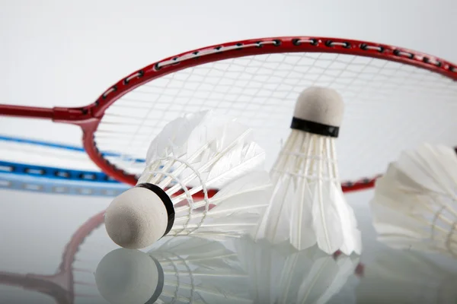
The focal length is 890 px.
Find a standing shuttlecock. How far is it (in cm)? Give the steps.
Pixel: (311, 182)
Opposite edges: (308, 247), (314, 87)
Apparent size = sqrt((314 - 308)**2 + (247 - 87)**2) = 160 px
Real size ~ 7.7 cm
Depth = focal length * real size / apparent size = 890 * 7.7 / 160 = 42.8 cm
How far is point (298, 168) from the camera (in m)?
0.432
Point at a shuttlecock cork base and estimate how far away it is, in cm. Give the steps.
Pixel: (139, 216)
Opposite edges: (110, 235), (169, 197)
Apparent size = sqrt((169 - 110)**2 + (235 - 197)**2) = 70 px
Real size ~ 2.9 cm
Depth = focal length * real size / apparent size = 890 * 2.9 / 70 = 36.9 cm
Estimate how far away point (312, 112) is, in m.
0.423
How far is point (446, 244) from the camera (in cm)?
45.5
